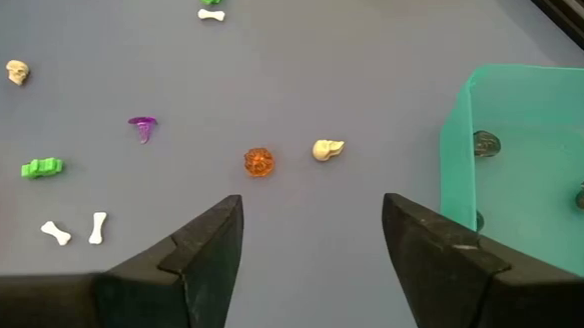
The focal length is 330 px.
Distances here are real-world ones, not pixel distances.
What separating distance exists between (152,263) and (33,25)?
0.391 metres

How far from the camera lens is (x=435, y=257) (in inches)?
3.06

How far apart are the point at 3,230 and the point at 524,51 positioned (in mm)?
465

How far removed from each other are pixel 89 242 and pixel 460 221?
0.272 metres

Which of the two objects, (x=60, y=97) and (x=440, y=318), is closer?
(x=440, y=318)

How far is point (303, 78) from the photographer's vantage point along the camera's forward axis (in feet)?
0.939

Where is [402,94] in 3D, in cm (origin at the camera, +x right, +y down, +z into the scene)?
(9.2, -5.9, 27.6)

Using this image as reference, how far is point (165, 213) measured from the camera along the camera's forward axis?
0.850 ft

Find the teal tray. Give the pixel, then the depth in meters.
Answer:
[524, 161], 0.252 meters

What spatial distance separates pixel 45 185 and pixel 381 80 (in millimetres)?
303

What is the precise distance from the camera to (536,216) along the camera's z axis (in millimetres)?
240

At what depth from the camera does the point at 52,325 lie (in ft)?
0.119

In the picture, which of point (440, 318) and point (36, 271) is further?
point (36, 271)

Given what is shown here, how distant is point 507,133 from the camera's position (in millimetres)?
258

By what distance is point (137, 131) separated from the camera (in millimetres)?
282

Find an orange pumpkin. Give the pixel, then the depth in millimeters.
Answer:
[257, 162], 257 millimeters

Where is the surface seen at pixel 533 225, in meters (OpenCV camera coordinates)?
(0.173, 0.044, 0.239)

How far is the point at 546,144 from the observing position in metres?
0.254

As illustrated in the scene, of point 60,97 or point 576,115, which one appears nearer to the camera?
point 576,115
